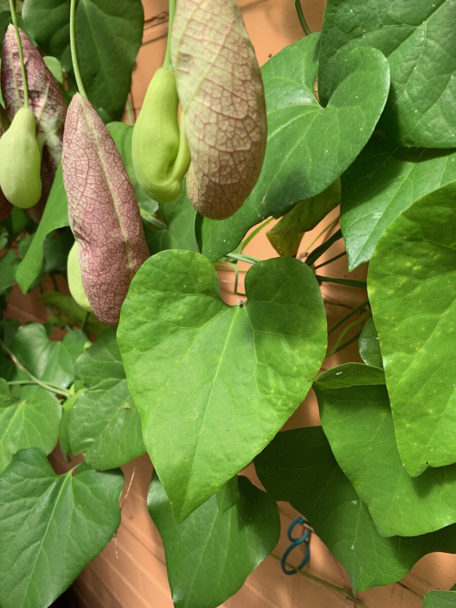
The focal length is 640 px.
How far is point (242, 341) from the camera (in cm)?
27.9
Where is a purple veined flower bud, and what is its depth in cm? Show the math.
Position in the image: (100, 212)
Endpoints: (80, 95), (116, 323)
Span in the image = √((116 - 80)² + (323 - 95)²) = 231 px
Actual span ≈ 10.0 cm
Depth = focal length · actual span / span in the image = 640 · 10.0 / 231 = 27.7 cm
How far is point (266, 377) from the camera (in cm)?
26.8
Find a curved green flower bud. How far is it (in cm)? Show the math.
Position in the image: (160, 140)
Endpoints: (160, 67), (160, 201)
Span in the image = 201 - 67 = 134 px
Actual span ≈ 4.6 cm
Depth = focal length · actual span / span in the image = 640 · 4.6 / 134 = 22.0 cm
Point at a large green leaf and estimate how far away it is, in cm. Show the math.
Position in the image: (216, 365)
Endpoints: (177, 520), (252, 266)
Span in the image = √((252 - 177)² + (520 - 266)²) = 265 px
Actual span ≈ 11.3 cm
Depth = focal length · actual span / span in the image = 640 · 11.3 / 265 = 27.3 cm
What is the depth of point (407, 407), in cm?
23.6
